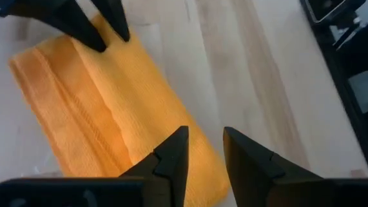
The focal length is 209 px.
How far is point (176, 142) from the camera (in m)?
0.083
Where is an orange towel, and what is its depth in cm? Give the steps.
Location: (108, 122)
Edges: (61, 167), (172, 90)
Size in the image = sqrt((172 - 61)^2 + (167 - 90)^2) = 135 px
Actual size ≈ 11.3 cm
Depth = focal length * actual size / size in the image = 209 * 11.3 / 135 = 17.5 cm
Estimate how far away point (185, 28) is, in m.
0.231
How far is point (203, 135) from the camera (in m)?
0.186
